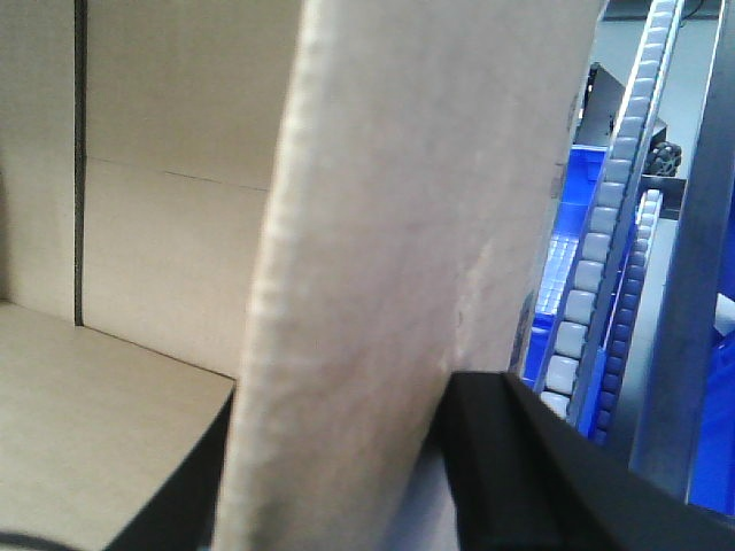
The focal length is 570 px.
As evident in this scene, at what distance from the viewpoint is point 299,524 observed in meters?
0.07

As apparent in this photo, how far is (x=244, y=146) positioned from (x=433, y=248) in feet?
0.87

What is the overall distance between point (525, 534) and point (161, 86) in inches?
13.59

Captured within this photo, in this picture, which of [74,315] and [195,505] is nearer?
[195,505]

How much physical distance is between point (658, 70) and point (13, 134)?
69.7 centimetres

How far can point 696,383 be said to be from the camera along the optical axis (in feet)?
1.33

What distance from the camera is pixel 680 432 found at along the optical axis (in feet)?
1.30

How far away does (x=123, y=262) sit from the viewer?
1.257ft

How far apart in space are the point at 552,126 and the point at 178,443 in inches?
9.44

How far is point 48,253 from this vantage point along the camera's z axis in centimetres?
40.8

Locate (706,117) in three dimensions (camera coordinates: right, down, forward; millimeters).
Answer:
(295, -121, 493)

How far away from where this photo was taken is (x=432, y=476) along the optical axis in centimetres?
11.0

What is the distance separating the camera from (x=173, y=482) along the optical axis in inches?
3.03

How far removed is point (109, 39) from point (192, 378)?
0.22m

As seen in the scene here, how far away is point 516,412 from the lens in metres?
0.09

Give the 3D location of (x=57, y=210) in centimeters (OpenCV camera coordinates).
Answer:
(-21.4, -3.2, 39.6)

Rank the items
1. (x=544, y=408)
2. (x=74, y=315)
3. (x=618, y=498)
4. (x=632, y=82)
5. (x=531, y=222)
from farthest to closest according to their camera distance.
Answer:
(x=632, y=82) > (x=74, y=315) > (x=531, y=222) > (x=544, y=408) > (x=618, y=498)

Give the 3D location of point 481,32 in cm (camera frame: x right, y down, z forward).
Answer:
(1.7, -3.3, 8.5)

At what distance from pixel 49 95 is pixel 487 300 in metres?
0.36

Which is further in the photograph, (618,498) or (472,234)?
(472,234)

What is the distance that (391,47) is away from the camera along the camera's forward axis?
6.2cm

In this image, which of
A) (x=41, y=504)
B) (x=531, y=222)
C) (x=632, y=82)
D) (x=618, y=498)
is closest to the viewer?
(x=618, y=498)

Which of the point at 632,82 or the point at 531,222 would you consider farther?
the point at 632,82
